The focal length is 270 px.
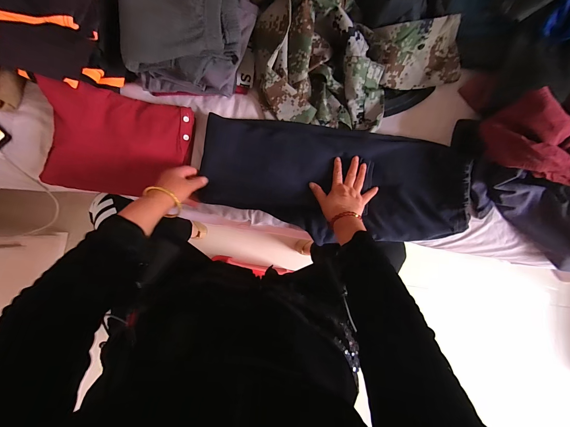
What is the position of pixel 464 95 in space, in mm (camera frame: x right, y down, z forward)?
(418, -275, 619)

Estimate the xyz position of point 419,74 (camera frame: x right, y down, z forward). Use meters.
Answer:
(0.295, -0.305, 0.583)

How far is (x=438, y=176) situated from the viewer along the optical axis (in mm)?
562

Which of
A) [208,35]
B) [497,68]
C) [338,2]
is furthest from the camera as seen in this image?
[497,68]

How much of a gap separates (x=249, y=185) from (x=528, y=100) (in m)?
0.546

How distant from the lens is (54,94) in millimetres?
479

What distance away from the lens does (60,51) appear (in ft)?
1.442

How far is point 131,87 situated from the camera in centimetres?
55.5

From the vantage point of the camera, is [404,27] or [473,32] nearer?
[404,27]

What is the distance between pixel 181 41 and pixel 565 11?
0.719 m

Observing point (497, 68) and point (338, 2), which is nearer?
point (338, 2)

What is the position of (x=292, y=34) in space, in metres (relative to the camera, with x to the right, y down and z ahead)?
(0.014, -0.342, 0.509)

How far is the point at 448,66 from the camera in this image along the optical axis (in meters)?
0.599

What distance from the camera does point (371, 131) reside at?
22.23 inches

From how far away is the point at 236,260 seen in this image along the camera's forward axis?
99.5 cm

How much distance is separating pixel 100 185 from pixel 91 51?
232 millimetres

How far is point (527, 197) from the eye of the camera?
57.1 centimetres

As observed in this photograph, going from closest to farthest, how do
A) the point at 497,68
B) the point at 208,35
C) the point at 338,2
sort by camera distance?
the point at 208,35
the point at 338,2
the point at 497,68

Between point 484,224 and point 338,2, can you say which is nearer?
point 338,2

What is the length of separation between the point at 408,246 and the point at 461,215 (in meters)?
1.745

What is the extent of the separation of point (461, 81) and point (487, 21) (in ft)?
0.384

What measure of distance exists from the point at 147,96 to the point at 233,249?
0.620 meters

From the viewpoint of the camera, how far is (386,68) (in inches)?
22.17
